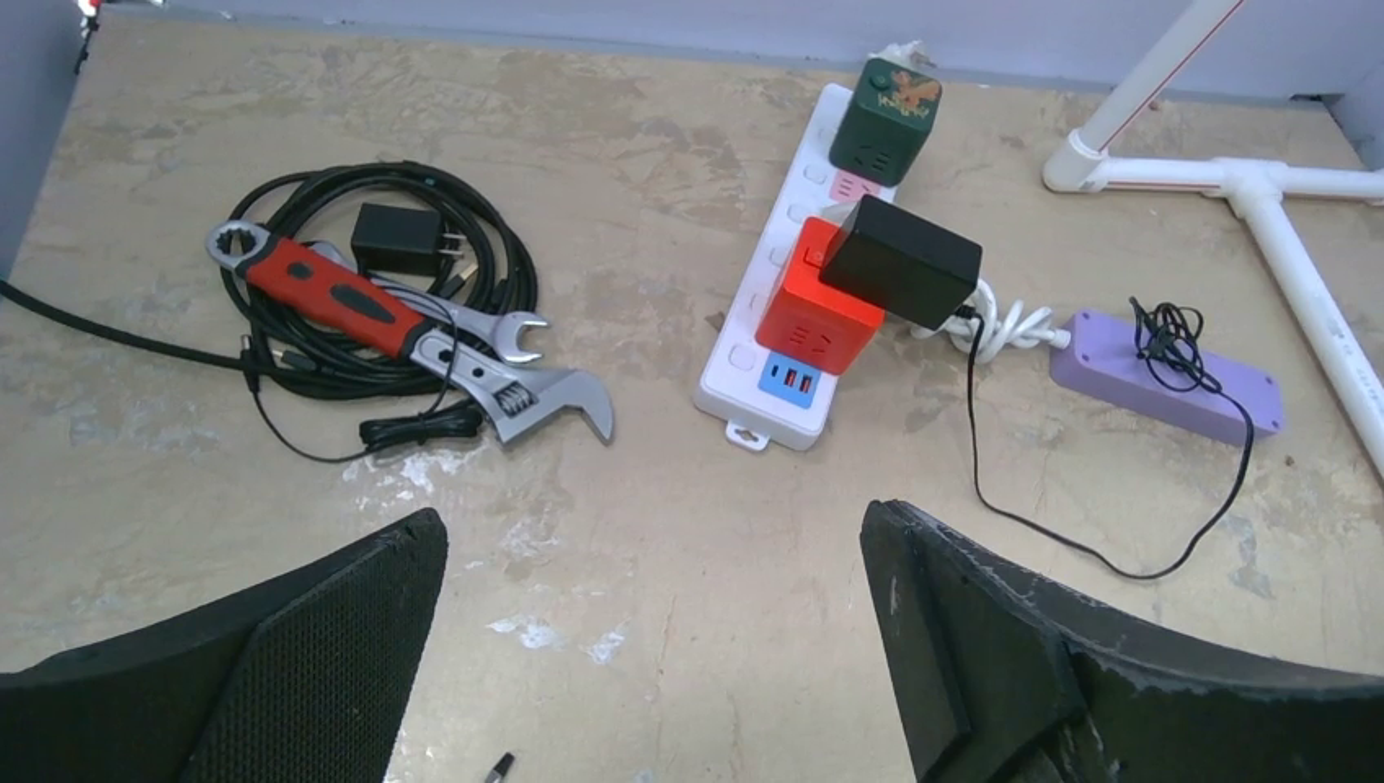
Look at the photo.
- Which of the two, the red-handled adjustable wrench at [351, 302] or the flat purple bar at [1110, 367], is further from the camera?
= flat purple bar
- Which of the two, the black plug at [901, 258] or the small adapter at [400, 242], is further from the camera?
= small adapter
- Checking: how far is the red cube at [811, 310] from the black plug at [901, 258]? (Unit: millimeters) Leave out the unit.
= 56
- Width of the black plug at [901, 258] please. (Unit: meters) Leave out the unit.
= 0.051
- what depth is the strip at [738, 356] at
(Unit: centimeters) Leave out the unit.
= 42.4
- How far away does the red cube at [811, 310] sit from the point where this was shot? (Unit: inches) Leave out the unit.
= 15.2
